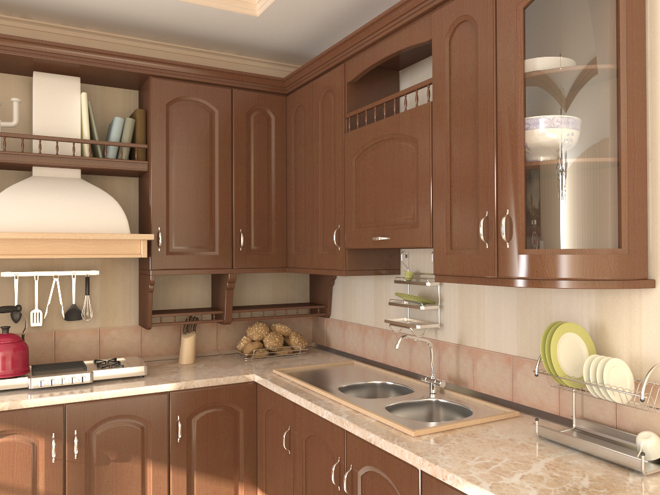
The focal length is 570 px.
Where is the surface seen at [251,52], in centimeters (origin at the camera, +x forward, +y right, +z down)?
(315, -44, -108)

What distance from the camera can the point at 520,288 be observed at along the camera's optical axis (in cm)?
203

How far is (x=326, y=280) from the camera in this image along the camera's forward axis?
3.25m

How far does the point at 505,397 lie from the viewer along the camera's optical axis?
2.08 meters

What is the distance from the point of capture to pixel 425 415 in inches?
85.2

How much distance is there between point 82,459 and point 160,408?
34 centimetres

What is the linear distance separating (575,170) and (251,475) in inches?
76.0

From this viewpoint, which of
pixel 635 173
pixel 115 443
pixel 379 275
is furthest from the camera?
pixel 379 275

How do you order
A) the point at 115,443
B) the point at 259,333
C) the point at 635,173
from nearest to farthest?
the point at 635,173 → the point at 115,443 → the point at 259,333

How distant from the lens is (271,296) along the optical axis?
3321mm

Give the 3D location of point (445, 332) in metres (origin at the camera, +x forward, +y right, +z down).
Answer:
(2.38, 0.48, 0.36)

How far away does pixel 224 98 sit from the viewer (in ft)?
9.45

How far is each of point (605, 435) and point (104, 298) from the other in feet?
7.57

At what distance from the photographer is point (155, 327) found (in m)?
2.99

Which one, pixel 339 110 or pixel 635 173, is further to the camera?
pixel 339 110

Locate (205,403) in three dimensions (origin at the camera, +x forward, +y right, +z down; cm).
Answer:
(252, -55, 69)

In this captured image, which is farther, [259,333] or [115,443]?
[259,333]

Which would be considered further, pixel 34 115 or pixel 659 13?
pixel 34 115

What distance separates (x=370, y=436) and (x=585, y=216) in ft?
2.98

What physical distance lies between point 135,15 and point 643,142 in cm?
221

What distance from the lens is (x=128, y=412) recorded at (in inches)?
92.9

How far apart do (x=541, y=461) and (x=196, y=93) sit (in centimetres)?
222

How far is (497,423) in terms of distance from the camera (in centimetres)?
186
